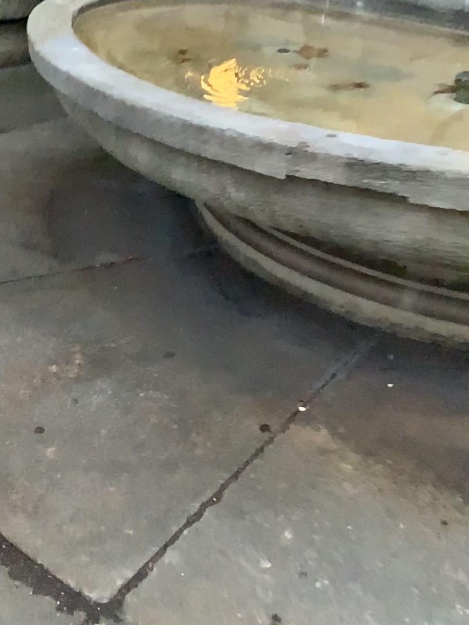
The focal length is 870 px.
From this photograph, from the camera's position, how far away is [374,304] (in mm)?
2721

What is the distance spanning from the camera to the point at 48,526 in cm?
199

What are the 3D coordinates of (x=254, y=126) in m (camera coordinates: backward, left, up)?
(-2.00, -0.05, 0.43)

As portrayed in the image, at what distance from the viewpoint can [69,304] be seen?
112 inches

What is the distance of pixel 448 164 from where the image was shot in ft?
5.90

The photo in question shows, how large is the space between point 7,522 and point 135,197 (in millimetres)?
1880

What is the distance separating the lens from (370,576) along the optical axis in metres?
1.89

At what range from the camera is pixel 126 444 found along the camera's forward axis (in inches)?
88.7

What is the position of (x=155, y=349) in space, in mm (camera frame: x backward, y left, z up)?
(-2629, 236, -111)

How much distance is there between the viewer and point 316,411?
7.81ft

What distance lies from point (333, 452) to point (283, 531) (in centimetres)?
31

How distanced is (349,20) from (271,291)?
1226mm

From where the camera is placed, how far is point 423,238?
6.30 ft

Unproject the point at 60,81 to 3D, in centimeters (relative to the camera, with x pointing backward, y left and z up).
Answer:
(-245, 50, 66)

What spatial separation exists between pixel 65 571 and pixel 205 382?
0.76 m

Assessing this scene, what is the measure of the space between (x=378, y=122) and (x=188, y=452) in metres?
1.62

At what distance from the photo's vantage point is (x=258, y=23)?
388cm
